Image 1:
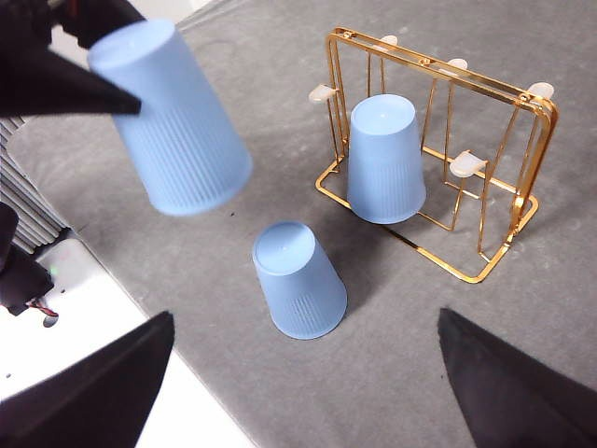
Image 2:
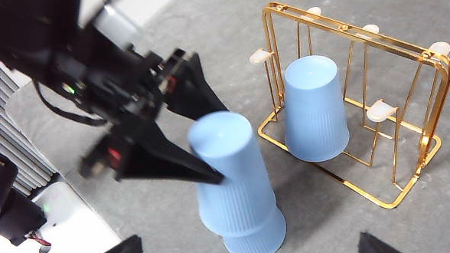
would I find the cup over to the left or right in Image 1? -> Left.
